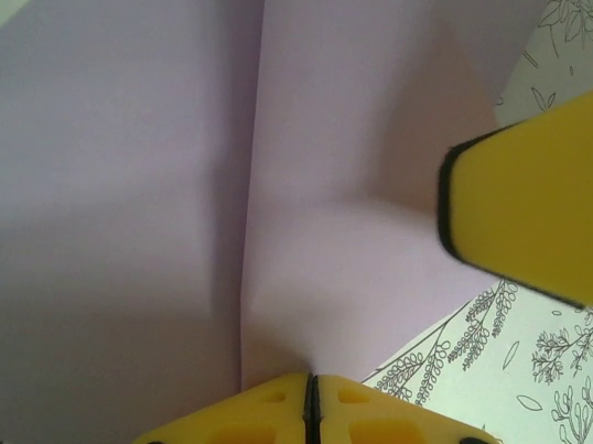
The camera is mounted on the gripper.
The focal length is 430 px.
the depth at the paper near column 147, row 193? -> Around 8.3 centimetres.
Any idea how far the paper near column 147, row 193 is from pixel column 163, row 159? -> I get 0.8 centimetres.
What's the distance from my viewpoint to pixel column 138, row 140? -> Maybe 8.3 centimetres.
Find the depth of pixel column 33, row 288. -> Depth: 7.2 centimetres.
